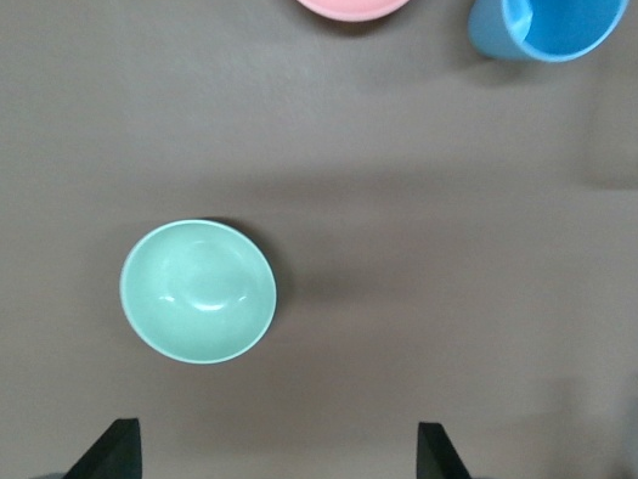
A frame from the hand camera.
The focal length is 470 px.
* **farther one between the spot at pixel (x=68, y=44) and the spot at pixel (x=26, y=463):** the spot at pixel (x=26, y=463)
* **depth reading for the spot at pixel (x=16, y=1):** 394 millimetres
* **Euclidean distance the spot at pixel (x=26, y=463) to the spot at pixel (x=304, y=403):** 319 millimetres
